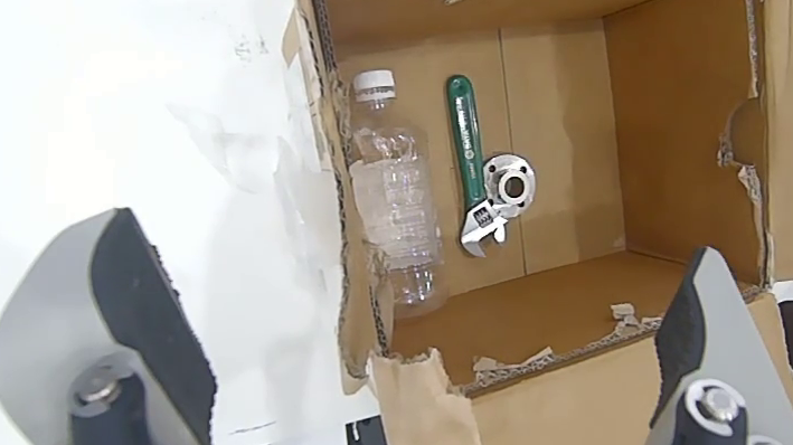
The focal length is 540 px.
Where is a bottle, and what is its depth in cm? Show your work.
Pixel: (389, 170)
Opposite edges: (373, 71), (412, 315)
Apparent span = √((412 - 373)² + (315 - 71)²) = 247 px
Real span ≈ 18.8 cm
Distance from the camera = focal length × real span / apparent span = 540 × 18.8 / 247 = 41.1 cm
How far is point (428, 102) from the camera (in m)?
0.45
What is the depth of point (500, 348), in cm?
35.9
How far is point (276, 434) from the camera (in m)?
0.44
